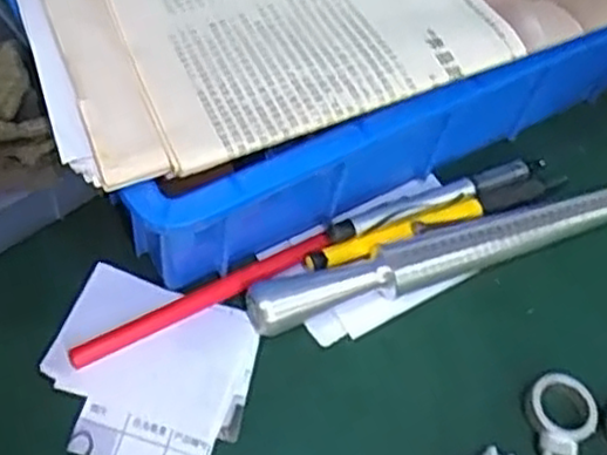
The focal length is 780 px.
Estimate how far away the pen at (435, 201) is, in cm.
36.8
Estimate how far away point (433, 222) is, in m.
0.356
